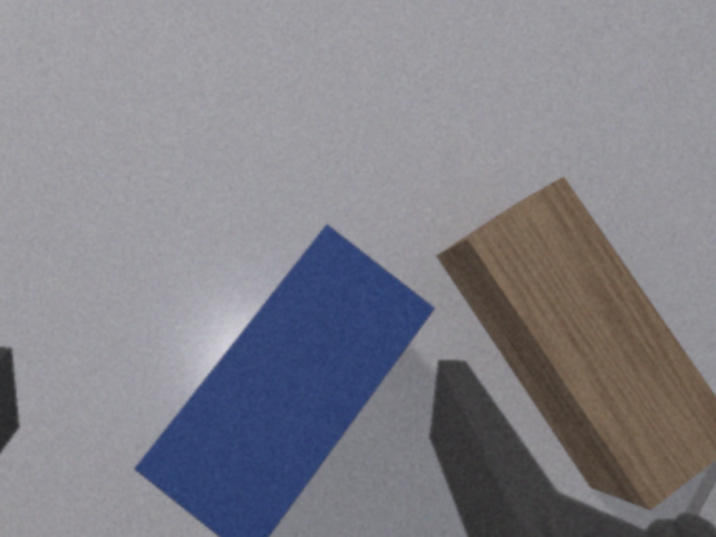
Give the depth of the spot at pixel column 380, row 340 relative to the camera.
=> Roughly 182 millimetres
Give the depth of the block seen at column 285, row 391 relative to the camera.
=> Roughly 175 millimetres
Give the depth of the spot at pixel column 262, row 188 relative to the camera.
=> Roughly 242 millimetres
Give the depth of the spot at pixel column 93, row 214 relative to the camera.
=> Roughly 229 millimetres
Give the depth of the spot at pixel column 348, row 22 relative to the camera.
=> Roughly 257 millimetres
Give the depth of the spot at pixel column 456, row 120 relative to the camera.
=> Roughly 259 millimetres
